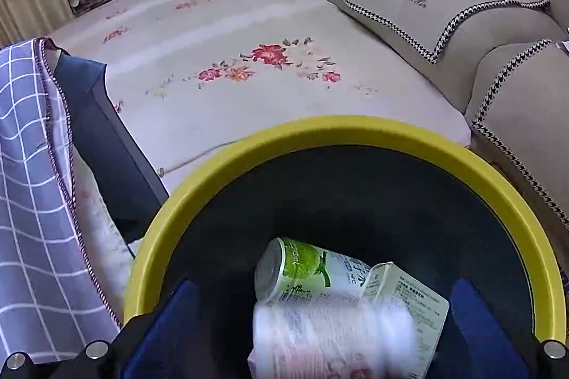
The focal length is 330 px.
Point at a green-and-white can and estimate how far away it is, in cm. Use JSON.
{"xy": [292, 270], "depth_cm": 22.9}
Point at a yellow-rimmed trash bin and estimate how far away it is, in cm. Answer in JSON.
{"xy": [372, 189], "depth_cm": 22.6}
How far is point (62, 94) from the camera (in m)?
0.206
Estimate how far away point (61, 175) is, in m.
0.182
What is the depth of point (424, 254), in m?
0.238
